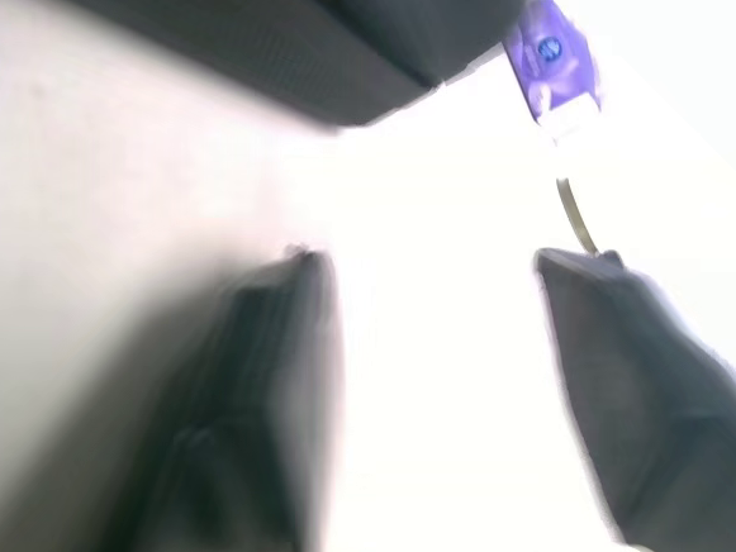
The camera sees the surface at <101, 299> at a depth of 7.1 centimetres.
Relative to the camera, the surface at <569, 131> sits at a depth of 61.1 centimetres.
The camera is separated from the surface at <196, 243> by 8.3 centimetres.
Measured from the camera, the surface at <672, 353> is 6.0 centimetres away.
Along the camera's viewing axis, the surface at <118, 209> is 7.4 centimetres out.
